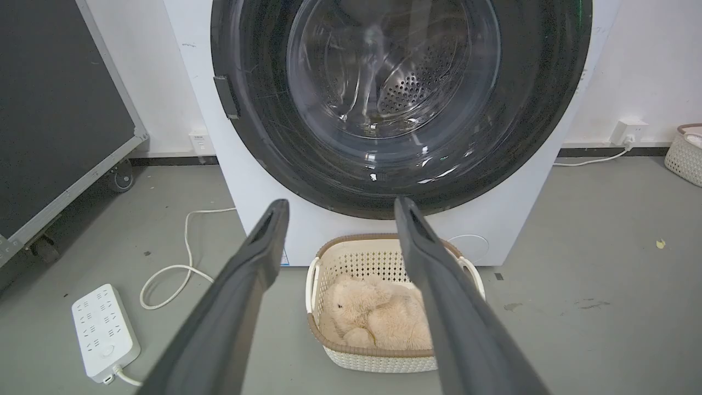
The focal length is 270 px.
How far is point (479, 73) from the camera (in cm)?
40.3
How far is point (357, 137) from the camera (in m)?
0.499
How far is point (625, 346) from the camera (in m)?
0.513
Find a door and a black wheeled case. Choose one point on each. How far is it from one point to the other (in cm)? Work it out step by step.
Door: at (263, 126), depth ≈ 41.9 cm
Black wheeled case: at (54, 109), depth ≈ 74.3 cm
Difference across the image ≈ 74.5 cm
Depth difference = 74.3 − 41.9 = 32.4 cm
Distance = √(difference across the image² + depth difference²) = √(74.5² + 32.4²) = 81.2 cm
